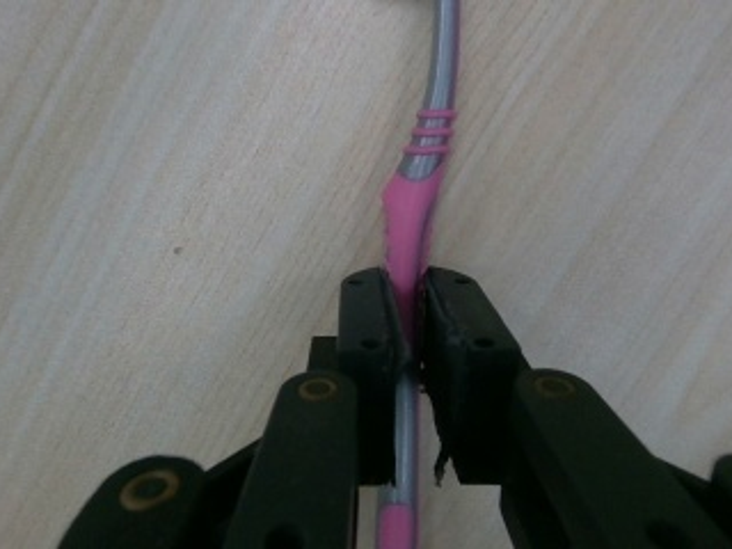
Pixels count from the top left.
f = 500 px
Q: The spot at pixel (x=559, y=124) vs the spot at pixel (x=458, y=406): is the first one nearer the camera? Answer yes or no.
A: no
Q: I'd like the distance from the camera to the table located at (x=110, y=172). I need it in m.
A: 0.108
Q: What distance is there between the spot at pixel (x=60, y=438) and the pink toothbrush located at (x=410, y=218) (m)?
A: 0.097
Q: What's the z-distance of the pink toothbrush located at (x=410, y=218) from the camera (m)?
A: 0.098
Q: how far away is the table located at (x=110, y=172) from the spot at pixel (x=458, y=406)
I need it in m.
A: 0.088
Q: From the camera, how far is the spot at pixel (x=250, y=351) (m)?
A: 0.113
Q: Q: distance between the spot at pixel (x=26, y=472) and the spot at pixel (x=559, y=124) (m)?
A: 0.147
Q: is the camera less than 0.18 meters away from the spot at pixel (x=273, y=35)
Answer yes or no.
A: yes
